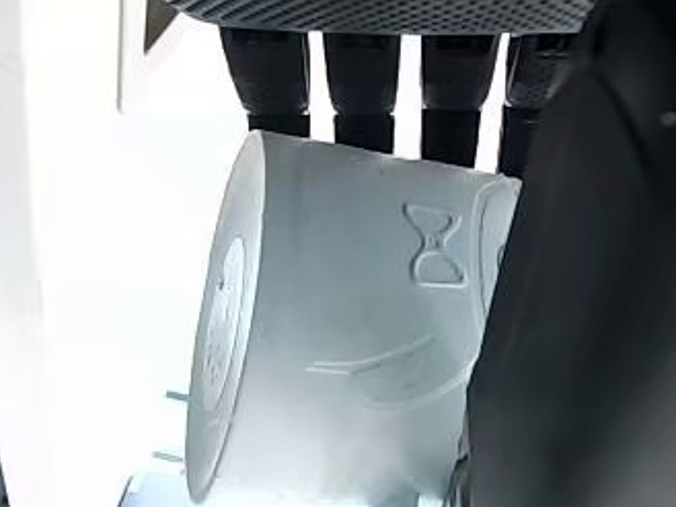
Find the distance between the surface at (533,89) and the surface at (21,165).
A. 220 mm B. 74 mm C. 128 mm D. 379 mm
A

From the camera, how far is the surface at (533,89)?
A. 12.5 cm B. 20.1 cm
A

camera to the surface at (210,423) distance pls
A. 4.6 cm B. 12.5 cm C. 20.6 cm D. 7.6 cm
B

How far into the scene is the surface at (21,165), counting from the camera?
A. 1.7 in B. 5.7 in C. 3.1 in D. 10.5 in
D

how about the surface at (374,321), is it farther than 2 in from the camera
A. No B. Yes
B

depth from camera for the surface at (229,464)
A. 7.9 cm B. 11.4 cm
B

